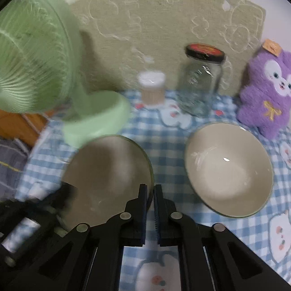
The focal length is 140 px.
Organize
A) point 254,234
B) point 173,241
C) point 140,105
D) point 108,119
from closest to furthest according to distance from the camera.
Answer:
point 173,241
point 254,234
point 108,119
point 140,105

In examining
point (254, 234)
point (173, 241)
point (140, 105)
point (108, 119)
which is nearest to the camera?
point (173, 241)

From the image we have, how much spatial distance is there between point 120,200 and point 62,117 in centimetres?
29.6

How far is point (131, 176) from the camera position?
0.16 m

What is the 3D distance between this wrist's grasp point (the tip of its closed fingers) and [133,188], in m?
0.04

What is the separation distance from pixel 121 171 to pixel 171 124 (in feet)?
0.48

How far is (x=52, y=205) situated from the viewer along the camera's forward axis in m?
0.10

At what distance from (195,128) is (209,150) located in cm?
9.1

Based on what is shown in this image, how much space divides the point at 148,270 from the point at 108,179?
0.463 ft

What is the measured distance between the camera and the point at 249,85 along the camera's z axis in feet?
0.70

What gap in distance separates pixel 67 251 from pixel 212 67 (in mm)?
269

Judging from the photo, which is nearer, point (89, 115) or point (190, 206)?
point (190, 206)

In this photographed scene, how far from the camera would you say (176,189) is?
0.19m

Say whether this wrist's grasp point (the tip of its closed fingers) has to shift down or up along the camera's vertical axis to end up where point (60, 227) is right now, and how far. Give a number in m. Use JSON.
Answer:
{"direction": "down", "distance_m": 0.017}

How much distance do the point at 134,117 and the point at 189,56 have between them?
0.16m

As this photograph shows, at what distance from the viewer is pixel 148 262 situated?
137mm

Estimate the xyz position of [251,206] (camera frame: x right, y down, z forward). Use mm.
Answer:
(120, 67, 111)

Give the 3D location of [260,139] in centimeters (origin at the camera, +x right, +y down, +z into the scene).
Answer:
(24.9, -1.7, 22.3)

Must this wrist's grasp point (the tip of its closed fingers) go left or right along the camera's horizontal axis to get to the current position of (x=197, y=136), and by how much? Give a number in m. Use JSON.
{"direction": "right", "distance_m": 0.059}

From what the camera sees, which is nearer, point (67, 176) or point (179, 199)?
point (67, 176)

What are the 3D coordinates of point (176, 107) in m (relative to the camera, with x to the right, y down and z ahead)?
(0.067, -0.085, 0.293)

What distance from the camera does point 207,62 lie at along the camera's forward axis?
173mm

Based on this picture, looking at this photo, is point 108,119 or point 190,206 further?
point 108,119

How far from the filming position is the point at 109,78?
0.32 metres

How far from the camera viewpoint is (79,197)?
147 mm

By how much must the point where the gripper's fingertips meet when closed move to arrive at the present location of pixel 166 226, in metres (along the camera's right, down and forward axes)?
(0.007, 0.003, -0.057)

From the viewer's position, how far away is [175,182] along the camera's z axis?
0.20 meters
